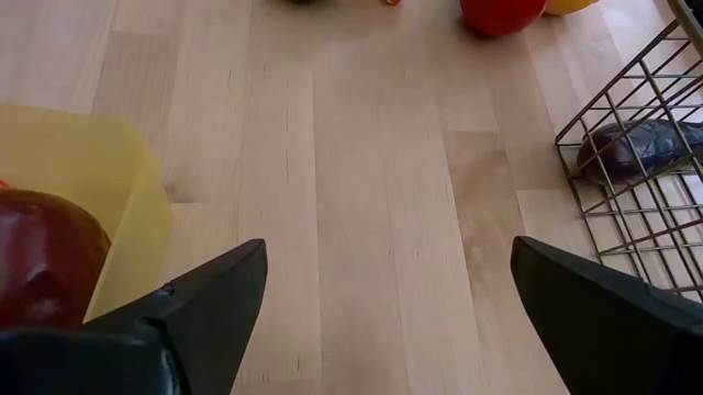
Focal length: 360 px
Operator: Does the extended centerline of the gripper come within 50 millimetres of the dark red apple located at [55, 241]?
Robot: no
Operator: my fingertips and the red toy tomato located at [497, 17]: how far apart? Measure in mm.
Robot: 256 millimetres
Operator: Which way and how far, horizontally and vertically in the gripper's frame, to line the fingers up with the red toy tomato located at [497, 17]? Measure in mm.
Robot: right 103 millimetres, up 90 millimetres
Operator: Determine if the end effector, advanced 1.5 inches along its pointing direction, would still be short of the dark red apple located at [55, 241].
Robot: no
